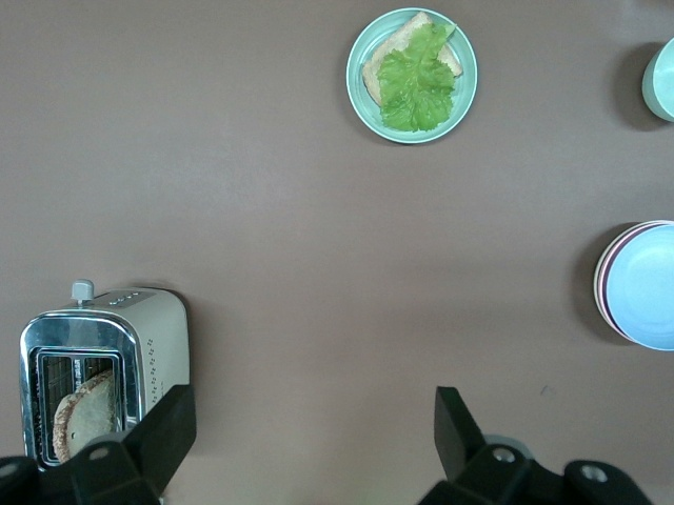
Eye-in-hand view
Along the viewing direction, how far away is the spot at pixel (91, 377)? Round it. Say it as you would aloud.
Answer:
Fifty-four centimetres
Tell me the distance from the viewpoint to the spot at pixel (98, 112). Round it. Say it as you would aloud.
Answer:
Sixty-five centimetres
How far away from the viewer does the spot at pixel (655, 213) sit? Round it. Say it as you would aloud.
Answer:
Sixty-six centimetres
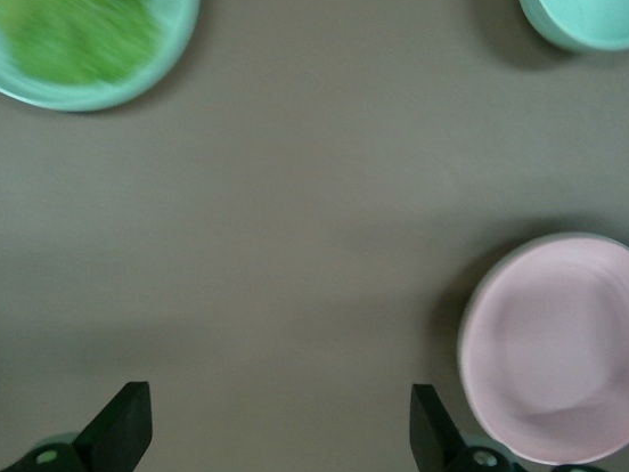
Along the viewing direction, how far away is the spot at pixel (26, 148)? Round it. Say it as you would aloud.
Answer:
Thirty-six centimetres
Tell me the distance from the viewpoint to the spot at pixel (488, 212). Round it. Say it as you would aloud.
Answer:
Forty centimetres
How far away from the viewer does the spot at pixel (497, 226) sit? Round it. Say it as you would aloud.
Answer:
Forty centimetres
